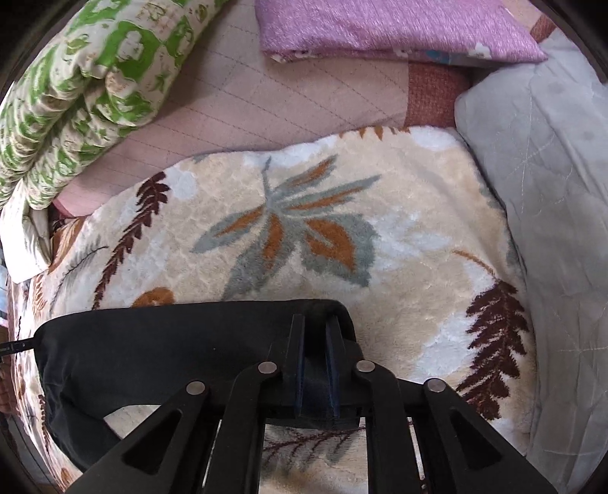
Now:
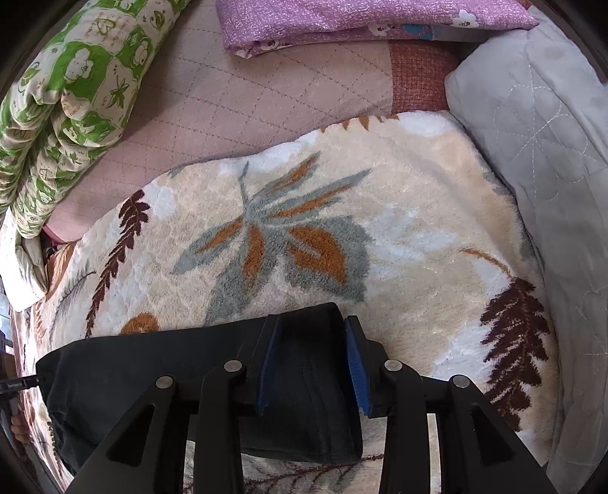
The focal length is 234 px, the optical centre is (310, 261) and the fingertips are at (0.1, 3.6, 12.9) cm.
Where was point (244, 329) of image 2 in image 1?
[265, 311]
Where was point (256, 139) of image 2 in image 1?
[279, 136]
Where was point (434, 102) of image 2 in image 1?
[443, 119]
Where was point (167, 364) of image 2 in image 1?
[182, 338]
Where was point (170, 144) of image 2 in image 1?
[197, 132]
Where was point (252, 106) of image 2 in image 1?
[279, 106]
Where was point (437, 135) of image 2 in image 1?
[443, 150]
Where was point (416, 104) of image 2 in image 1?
[426, 119]
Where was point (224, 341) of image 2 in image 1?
[243, 319]
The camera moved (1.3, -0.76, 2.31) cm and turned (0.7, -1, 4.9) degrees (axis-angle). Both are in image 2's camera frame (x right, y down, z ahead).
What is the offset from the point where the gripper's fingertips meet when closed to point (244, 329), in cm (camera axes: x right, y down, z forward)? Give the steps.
Match in image 1: (265, 311)
Lens distortion: too large to triangulate
Depth ≈ 14.0 cm
Right of the camera ≈ -4.2 cm
Down from the camera ≈ 4.3 cm
Offset = (right, down, depth) - fingertips = (-4.2, 4.3, 14.0) - (0.1, 3.6, 12.9) = (-4.3, 0.7, 1.1) cm
Between the fingers? maybe
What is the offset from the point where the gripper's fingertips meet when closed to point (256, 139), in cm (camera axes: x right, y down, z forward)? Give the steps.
Match in image 1: (279, 136)
Lens distortion: too large to triangulate
Depth ≈ 21.0 cm
Right of the camera ≈ -5.4 cm
Down from the camera ≈ -12.3 cm
Offset = (right, down, depth) - fingertips = (-5.4, -12.3, 21.0) - (0.1, 3.6, 12.9) = (-5.5, -15.9, 8.1) cm
Between the fingers? no
